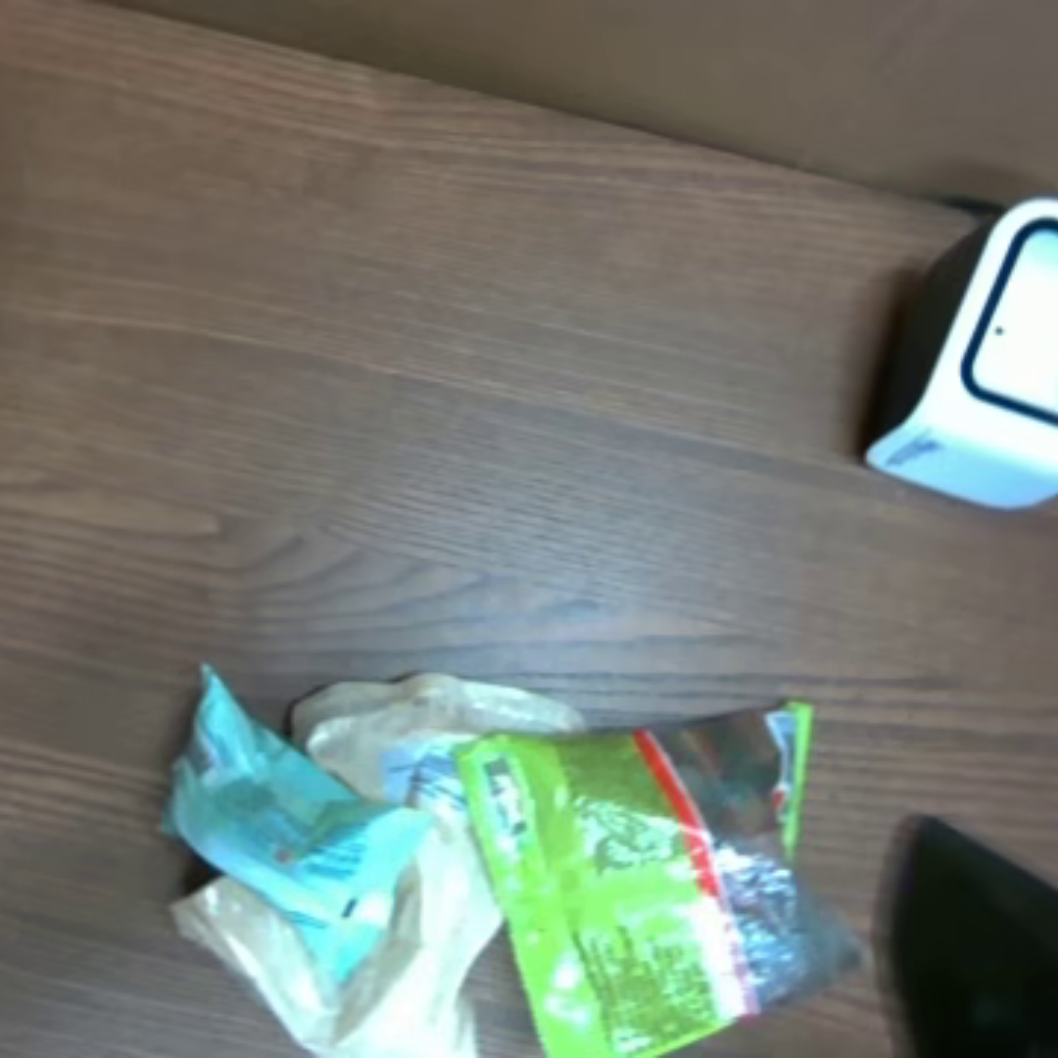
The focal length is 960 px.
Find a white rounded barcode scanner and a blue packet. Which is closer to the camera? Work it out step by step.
White rounded barcode scanner: pixel (1038, 307), depth ≈ 42.5 cm
Blue packet: pixel (310, 841), depth ≈ 37.1 cm
Depths: 37.1 < 42.5
Closer to the camera: blue packet
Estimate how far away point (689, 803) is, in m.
0.399
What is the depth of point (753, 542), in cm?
47.9
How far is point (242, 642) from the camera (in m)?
0.454
